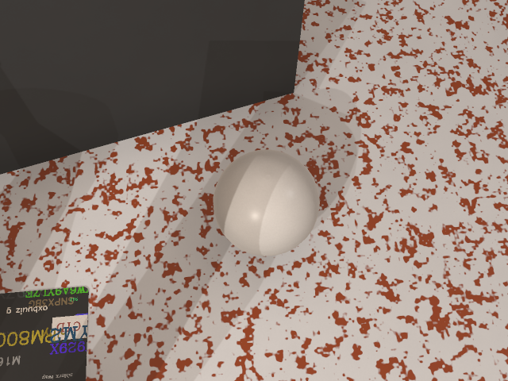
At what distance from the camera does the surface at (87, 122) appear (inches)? 13.7
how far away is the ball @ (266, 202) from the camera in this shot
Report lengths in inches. 11.7
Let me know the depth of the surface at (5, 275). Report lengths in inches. 13.2
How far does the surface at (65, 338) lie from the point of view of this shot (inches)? 12.5
